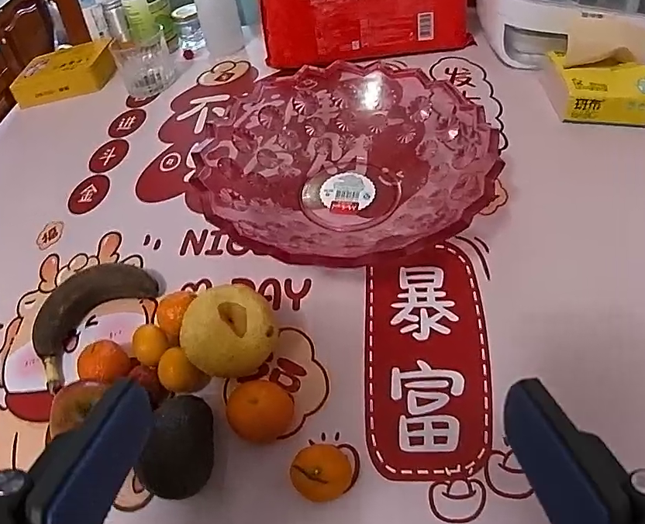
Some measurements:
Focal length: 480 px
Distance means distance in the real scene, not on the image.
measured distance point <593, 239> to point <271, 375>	319 mm
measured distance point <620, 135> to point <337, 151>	352 mm
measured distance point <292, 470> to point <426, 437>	98 mm
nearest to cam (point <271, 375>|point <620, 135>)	point <271, 375>
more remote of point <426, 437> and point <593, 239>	point <593, 239>
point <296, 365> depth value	359 mm
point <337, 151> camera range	500 mm
